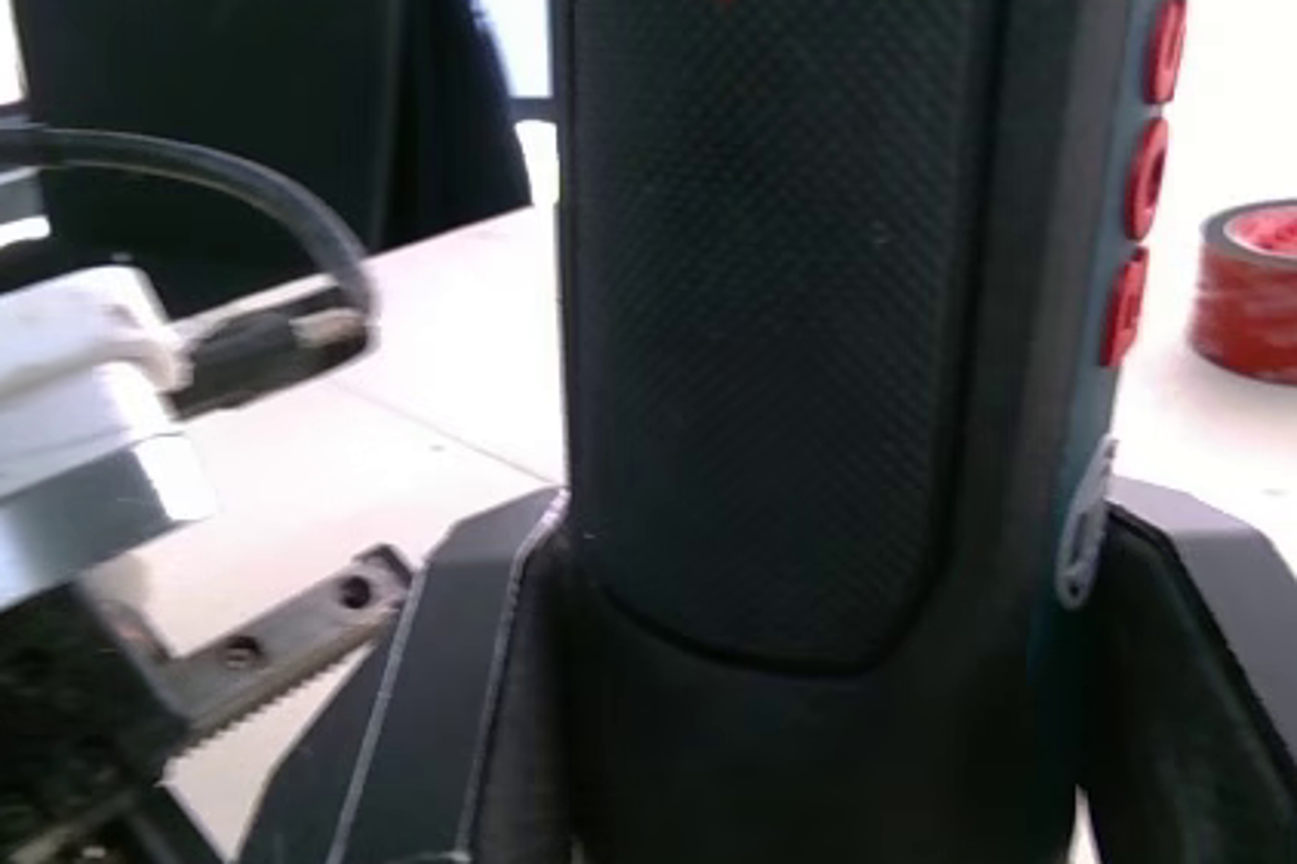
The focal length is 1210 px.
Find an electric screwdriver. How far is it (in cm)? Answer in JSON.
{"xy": [871, 4], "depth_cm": 5.8}
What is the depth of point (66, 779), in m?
0.145
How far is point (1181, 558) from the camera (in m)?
0.073
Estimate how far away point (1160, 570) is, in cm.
7.3
